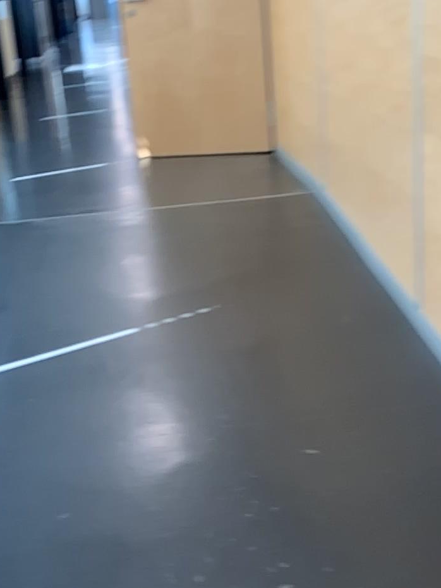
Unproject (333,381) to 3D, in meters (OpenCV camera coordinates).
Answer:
(0.37, 0.29, 3.33)

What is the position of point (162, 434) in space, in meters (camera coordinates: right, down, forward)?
(-0.18, 0.43, 3.08)

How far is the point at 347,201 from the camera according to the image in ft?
15.0

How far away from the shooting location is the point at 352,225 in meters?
4.55

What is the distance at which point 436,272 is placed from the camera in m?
3.39

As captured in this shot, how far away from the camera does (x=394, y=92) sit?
12.0 ft

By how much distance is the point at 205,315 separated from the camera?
12.9 ft

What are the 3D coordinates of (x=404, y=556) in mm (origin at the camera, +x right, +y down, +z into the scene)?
(449, 642, 2436)

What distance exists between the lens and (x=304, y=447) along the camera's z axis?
2.94 m

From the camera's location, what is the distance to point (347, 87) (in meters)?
4.38

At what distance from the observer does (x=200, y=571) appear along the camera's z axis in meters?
2.44

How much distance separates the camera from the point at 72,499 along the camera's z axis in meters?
2.77
